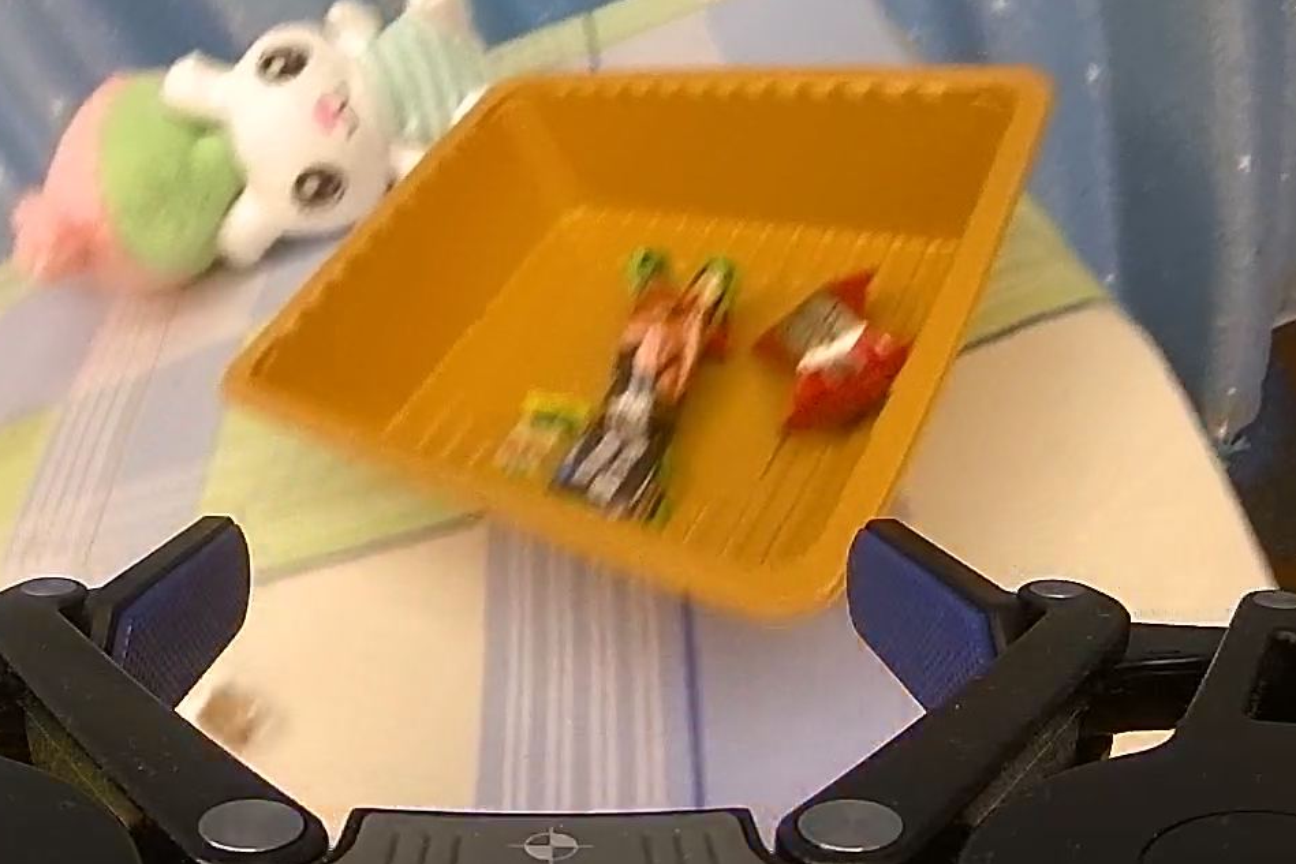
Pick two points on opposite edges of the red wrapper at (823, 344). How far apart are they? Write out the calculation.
Real span ≈ 4.4 cm
Opposite edges: (802, 302), (860, 418)
Span in pixels = √((860 - 802)² + (418 - 302)²) = 130 px
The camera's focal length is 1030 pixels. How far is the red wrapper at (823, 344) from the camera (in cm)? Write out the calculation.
Depth = focal length × real span / span in pixels = 1030 × 4.4 / 130 = 34.9 cm
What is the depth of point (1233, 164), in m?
0.754
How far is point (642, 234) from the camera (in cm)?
47.0
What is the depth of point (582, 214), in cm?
50.0
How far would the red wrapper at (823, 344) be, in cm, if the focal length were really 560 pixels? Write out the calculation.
Depth = focal length × real span / span in pixels = 560 × 4.4 / 130 = 19.0 cm
